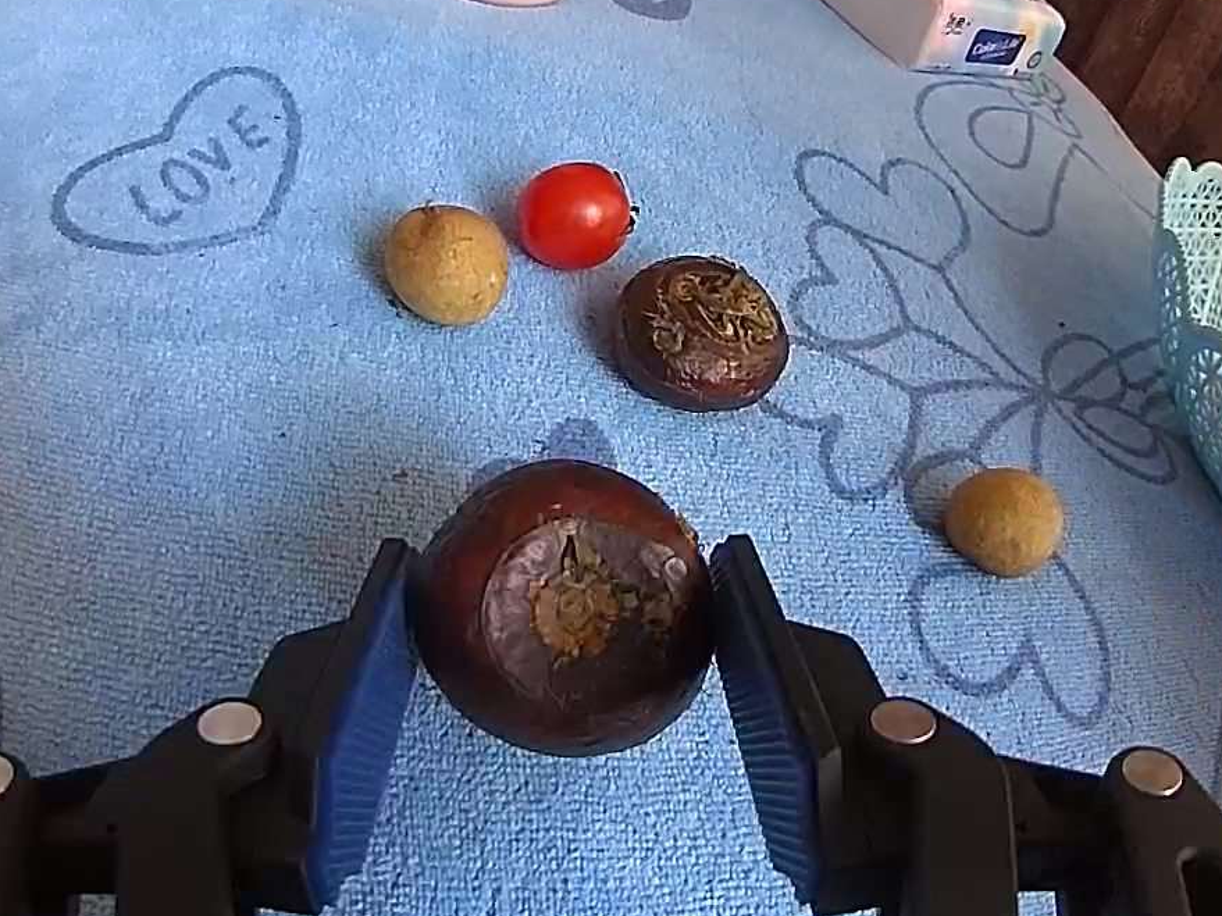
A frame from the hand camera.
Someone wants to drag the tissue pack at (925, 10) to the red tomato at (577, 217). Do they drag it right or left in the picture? Left.
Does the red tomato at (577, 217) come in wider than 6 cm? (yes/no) No.
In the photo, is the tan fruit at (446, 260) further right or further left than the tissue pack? Left.
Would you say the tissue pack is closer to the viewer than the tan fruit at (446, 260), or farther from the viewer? Farther.
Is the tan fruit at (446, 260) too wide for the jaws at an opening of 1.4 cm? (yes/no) Yes.
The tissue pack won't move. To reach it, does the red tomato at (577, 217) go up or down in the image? Up.
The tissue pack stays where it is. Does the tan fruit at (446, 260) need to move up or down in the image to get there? Up.
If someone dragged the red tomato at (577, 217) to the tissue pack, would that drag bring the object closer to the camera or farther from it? Farther.
